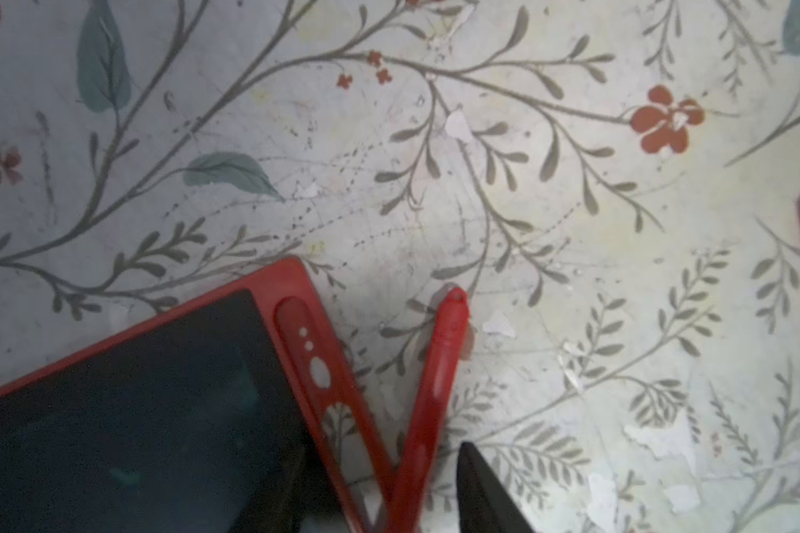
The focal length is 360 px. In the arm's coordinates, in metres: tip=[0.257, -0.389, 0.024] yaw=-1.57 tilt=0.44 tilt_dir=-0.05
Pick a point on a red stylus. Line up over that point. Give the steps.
Red stylus: at (442, 358)
Going straight down, the gripper lands at: (376, 446)
Error right in the picture ≈ 0.018 m
Error up in the picture ≈ 0.024 m
Picture right, in the arm's axes = (cos(yaw), sin(yaw)) = (cos(-1.57), sin(-1.57)) = (0.001, -1.000)
Picture up, in the arm's axes = (-sin(yaw), cos(yaw)) = (1.000, 0.001)
Move = error right × picture right + error up × picture up = 0.018 × (0.001, -1.000) + 0.024 × (1.000, 0.001) = (0.024, -0.018) m
New position = tip + move = (0.257, -0.389) + (0.024, -0.018) = (0.281, -0.407) m
Length of the move = √(0.024² + (-0.018)²) = 0.030 m
Lined up before moving (within 0.02 m)? 0.030 ≥ 0.02, so no
